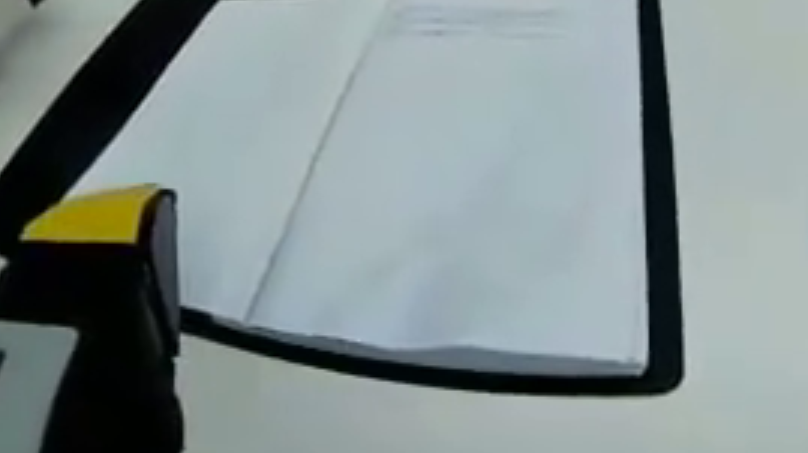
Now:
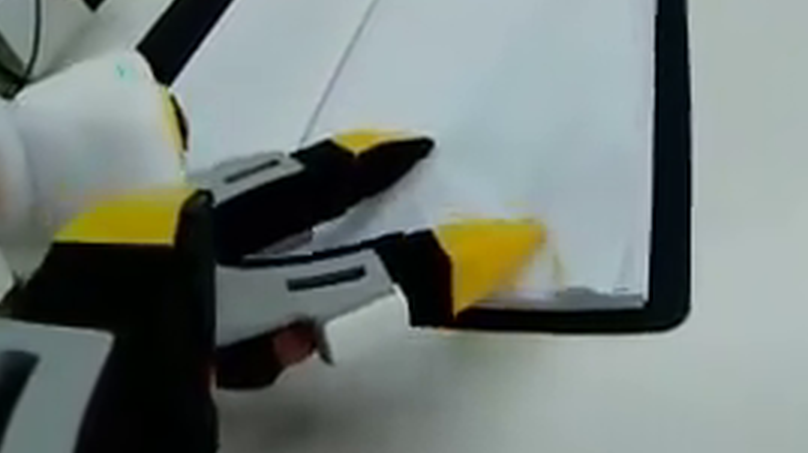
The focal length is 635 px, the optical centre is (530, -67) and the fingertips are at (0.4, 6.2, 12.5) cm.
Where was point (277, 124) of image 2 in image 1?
[266, 179]
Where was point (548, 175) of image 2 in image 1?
[545, 252]
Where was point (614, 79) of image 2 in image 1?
[603, 166]
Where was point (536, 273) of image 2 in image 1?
[536, 341]
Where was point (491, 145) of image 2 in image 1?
[487, 220]
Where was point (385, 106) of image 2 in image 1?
[376, 172]
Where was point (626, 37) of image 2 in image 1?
[612, 127]
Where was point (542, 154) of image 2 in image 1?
[538, 232]
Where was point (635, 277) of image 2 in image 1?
[633, 348]
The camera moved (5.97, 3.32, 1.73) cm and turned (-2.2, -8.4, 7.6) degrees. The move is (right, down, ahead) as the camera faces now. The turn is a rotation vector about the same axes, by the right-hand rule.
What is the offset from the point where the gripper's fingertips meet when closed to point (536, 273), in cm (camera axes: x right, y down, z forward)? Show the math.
In image 1: (536, 341)
Lens distortion: too large to triangulate
Depth by eye ≈ 21.0 cm
Right of the camera ≈ 0.2 cm
Down from the camera ≈ 12.6 cm
Offset = (right, down, depth) - fingertips = (0.2, 12.6, 21.0) - (0.4, 6.2, 12.5) = (-0.2, 6.4, 8.5) cm
Between the fingers? no
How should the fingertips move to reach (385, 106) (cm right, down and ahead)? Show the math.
In image 1: (376, 172)
Lens distortion: significant, but it mostly cancels in the depth
Without the rotation = (376, 172) rotated by (2.2, 8.4, -7.6) degrees = (503, 152)
Parallax in x = 503 - 385 = 118 px
Pixels from centre = 503 - 530 = -27 px
Depth = (focal length * move right - pixels from centre * move ahead) / parallax = (635 * 5.97 - (-27) * 1.73) / 118 = (3790.95 - (-46.71)) / 118 = 3837.66 / 118 = 32.5 cm
Right of the camera ≈ -7.7 cm
Down from the camera ≈ 9.3 cm
Offset = (right, down, depth) - fingertips = (-7.7, 9.3, 32.5) - (0.4, 6.2, 12.5) = (-8.1, 3.1, 20.0) cm
Between the fingers? no
